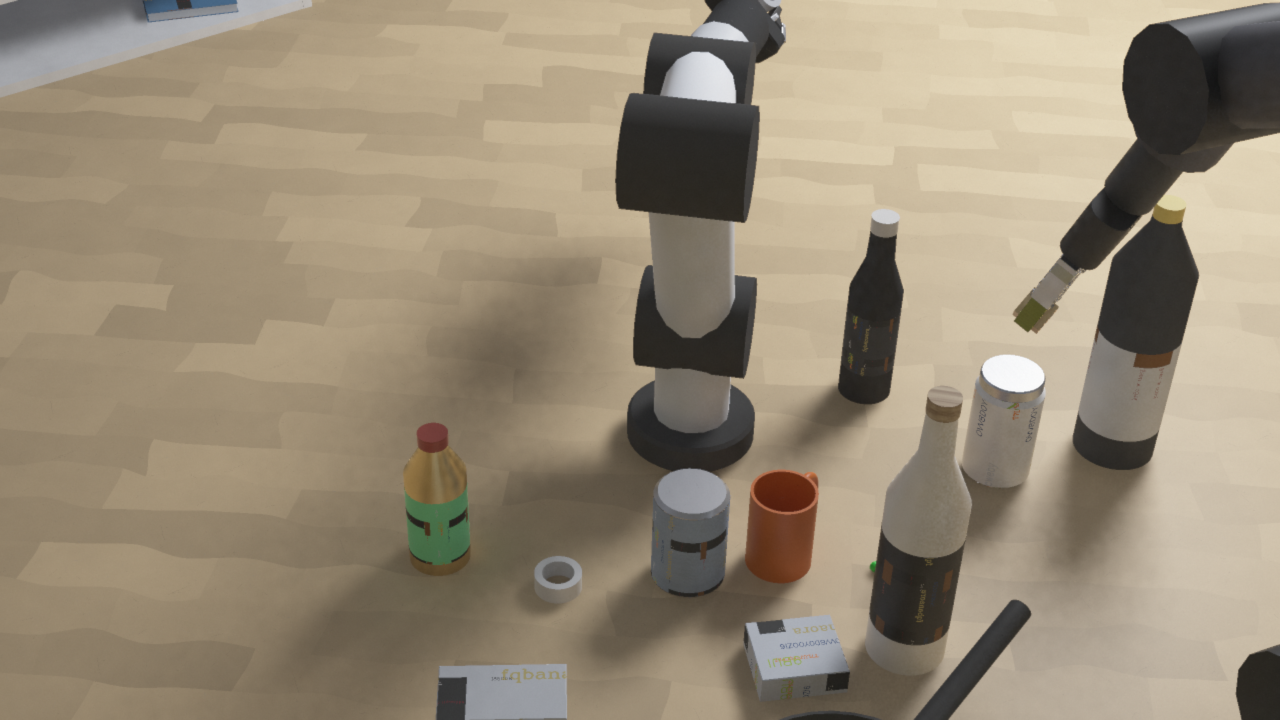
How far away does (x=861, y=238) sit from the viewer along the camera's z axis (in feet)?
7.239

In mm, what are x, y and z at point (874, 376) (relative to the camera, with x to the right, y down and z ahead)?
(263, 19, 1898)

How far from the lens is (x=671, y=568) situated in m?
1.642

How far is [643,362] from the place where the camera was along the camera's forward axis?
69.64 inches

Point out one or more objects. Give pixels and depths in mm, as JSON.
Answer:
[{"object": "box", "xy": [795, 658], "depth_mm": 1562}, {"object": "can", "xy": [689, 532], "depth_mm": 1608}]

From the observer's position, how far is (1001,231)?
2228mm

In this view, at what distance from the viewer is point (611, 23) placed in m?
2.712

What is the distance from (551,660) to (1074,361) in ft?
2.535

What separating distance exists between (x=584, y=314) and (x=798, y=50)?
0.798 metres

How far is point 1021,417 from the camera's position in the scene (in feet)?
5.723

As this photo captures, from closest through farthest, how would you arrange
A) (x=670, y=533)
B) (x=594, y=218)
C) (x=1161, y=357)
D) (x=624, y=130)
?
(x=624, y=130)
(x=670, y=533)
(x=1161, y=357)
(x=594, y=218)

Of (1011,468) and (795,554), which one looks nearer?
(795,554)

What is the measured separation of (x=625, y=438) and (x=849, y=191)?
24.40 inches

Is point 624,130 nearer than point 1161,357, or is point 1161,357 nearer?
point 624,130

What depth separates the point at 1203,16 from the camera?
52.30 inches

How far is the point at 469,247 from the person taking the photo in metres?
2.168

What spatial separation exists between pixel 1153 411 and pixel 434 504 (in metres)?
0.766

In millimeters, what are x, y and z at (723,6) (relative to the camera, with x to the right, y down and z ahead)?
(99, -420, 2010)
